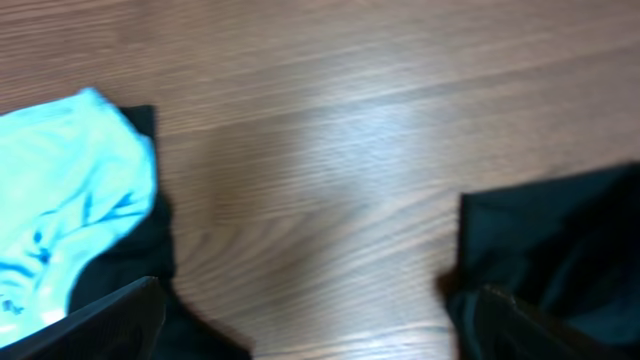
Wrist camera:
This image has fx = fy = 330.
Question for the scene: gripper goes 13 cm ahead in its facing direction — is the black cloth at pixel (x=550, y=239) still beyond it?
yes
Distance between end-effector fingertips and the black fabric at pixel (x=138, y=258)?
about 23.2 cm
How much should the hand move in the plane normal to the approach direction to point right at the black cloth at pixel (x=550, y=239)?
20.4 cm to the right, then 10.1 cm down
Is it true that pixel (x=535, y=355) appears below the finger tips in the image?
yes
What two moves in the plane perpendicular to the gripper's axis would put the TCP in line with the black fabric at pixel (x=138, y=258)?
15.1 cm to the left, then 10.4 cm down
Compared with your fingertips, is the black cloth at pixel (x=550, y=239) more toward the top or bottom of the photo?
top
